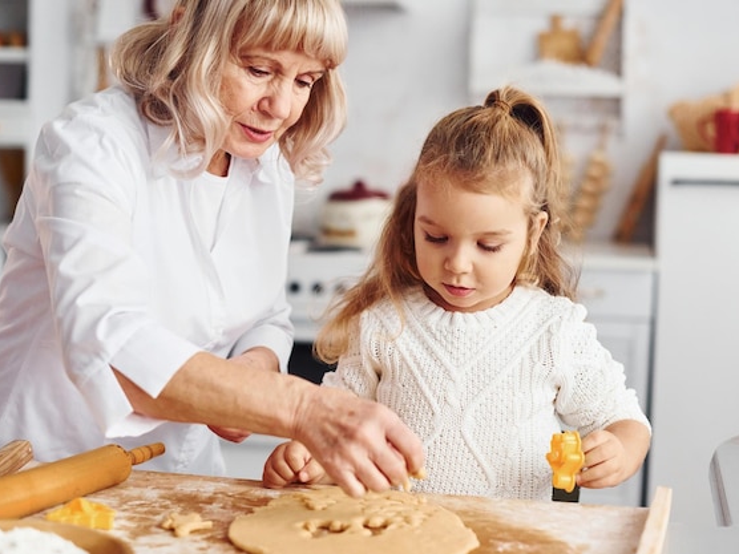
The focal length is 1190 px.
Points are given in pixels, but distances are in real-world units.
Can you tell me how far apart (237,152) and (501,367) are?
46 centimetres

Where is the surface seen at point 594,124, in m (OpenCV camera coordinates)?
(0.71, -0.48, 3.77)

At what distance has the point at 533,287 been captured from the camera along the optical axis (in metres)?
1.67

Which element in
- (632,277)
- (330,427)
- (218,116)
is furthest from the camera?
(632,277)

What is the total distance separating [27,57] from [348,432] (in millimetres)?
2903

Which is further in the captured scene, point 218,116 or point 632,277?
point 632,277

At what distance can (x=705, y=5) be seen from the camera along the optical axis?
3666 mm

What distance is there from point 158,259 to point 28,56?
237cm

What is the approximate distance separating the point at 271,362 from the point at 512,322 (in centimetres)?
35

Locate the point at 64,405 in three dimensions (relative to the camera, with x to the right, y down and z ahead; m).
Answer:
(-0.42, 0.18, 1.63)

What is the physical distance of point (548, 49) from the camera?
3735 millimetres

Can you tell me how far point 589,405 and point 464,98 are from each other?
2.40 m

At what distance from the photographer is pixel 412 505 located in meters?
1.33

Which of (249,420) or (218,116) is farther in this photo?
(218,116)

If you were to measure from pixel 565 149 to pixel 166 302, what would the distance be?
237 cm

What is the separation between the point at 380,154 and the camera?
12.8 feet

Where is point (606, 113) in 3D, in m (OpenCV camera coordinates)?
(0.75, -0.52, 3.76)

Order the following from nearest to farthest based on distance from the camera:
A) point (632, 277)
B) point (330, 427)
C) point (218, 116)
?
point (330, 427)
point (218, 116)
point (632, 277)

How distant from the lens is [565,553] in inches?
47.1

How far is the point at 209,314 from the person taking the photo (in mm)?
1705

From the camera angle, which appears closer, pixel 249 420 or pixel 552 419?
pixel 249 420

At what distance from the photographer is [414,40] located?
385cm

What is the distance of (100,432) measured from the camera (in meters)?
1.65
